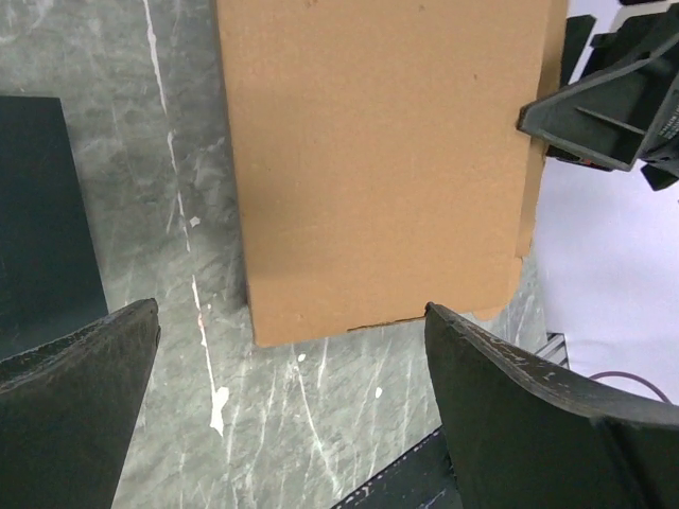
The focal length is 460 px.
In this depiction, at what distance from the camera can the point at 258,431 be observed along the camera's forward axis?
34.1cm

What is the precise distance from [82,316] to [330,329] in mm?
144

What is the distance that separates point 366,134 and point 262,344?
0.140 m

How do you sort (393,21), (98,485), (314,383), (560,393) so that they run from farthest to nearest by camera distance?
(314,383) > (393,21) > (98,485) > (560,393)

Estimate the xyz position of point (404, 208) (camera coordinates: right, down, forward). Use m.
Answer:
(0.039, -0.028, 0.279)

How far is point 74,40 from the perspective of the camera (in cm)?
26.6

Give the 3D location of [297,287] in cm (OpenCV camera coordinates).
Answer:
(-2.5, 2.0, 27.2)

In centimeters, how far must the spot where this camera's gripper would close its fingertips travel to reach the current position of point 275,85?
13.4

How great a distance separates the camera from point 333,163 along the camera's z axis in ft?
0.838

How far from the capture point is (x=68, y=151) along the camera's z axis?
0.236 metres

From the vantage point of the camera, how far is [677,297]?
26.87 inches

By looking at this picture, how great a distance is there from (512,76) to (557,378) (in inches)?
8.94

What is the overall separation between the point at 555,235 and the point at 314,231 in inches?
25.02

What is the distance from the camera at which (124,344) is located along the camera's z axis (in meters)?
0.118

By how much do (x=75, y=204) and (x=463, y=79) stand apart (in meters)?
0.225

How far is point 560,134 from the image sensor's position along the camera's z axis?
287mm

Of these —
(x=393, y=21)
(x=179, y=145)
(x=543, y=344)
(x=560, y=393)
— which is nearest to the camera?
(x=560, y=393)

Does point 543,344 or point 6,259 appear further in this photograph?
point 543,344

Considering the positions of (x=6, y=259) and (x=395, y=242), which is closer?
(x=6, y=259)

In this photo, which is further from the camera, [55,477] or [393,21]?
[393,21]

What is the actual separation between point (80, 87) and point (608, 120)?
32.2 cm

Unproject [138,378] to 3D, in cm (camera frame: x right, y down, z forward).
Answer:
(-5.9, 3.6, 12.9)

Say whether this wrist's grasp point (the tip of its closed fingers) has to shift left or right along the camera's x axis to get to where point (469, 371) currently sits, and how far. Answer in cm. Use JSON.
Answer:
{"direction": "right", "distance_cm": 4.7}

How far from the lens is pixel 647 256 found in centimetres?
69.9

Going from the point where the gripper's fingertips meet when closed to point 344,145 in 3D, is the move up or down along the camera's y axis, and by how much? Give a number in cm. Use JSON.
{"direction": "up", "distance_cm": 7.8}

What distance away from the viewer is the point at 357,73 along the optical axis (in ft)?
0.801

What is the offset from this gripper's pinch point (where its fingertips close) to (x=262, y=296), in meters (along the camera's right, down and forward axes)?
(-0.030, 0.006, 0.121)
